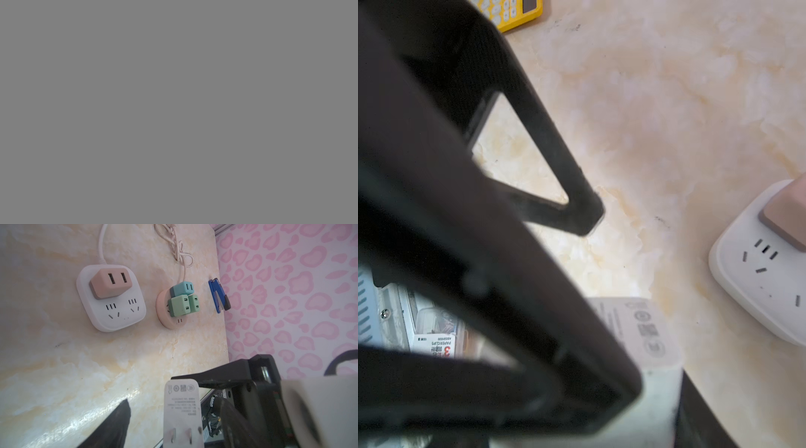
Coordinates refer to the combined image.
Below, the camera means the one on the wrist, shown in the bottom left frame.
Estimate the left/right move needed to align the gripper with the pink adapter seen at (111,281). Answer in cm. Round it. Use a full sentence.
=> Compared with the fingertips, the pink adapter seen at (111,281) sits off to the side by 8 cm to the left.
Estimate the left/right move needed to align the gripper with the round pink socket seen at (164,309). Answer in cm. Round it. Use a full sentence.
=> Compared with the fingertips, the round pink socket seen at (164,309) sits off to the side by 2 cm to the left.
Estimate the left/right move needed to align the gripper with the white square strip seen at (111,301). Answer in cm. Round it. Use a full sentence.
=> Compared with the fingertips, the white square strip seen at (111,301) sits off to the side by 10 cm to the left.
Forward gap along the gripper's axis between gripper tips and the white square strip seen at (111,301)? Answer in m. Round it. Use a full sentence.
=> The approach depth from the fingertips to the white square strip seen at (111,301) is about 0.15 m.
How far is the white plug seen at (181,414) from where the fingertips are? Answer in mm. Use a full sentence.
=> The gap from the gripper tips to the white plug seen at (181,414) is around 16 mm.
